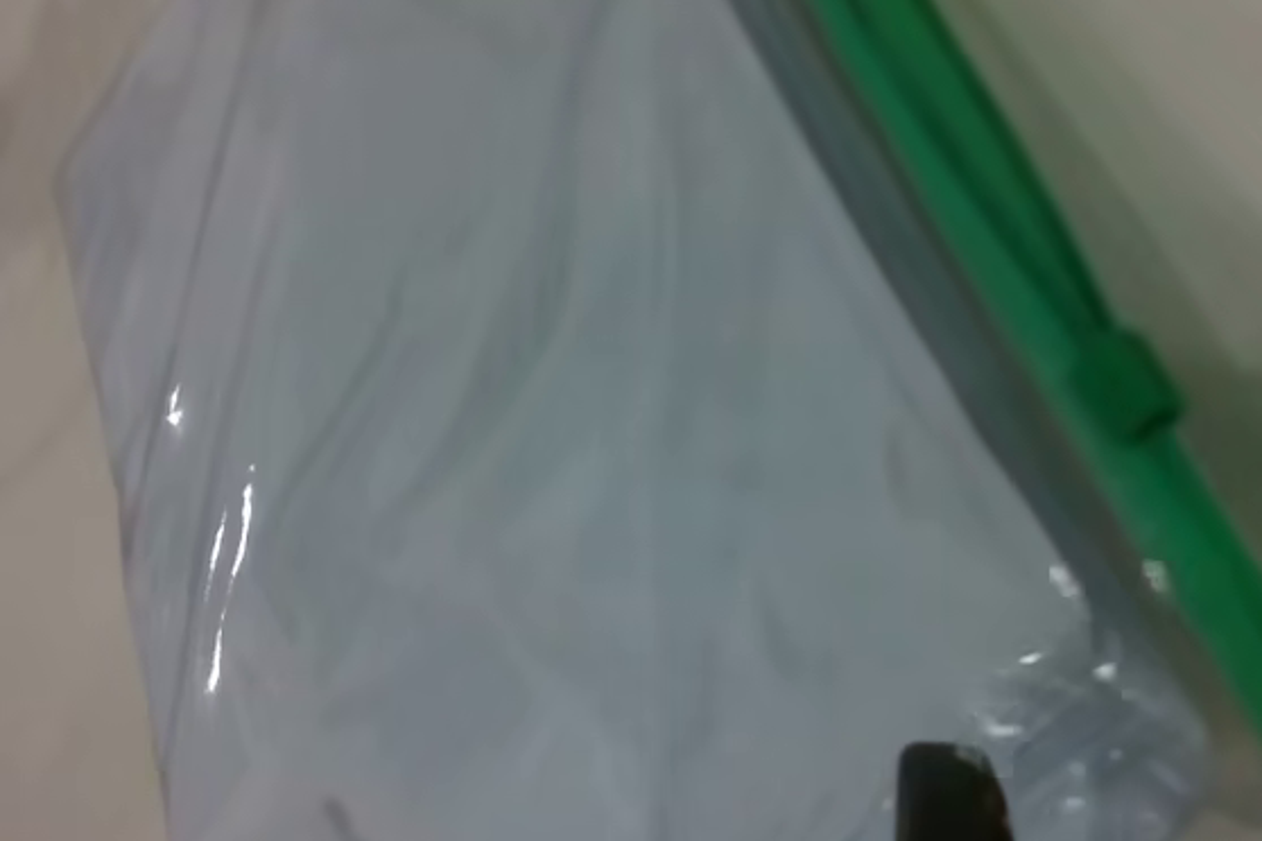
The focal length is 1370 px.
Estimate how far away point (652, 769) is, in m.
0.210
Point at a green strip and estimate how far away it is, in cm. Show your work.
Pixel: (982, 193)
Opposite edges: (1030, 370), (1113, 319)
Size in the image = √((1113 − 1030)² + (370 − 319)²) = 97 px
True size ≈ 1.1 cm
Depth = focal length × true size / size in the image = 1370 × 1.1 / 97 = 15.5 cm
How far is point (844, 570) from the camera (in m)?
0.191
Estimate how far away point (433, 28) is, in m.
0.277
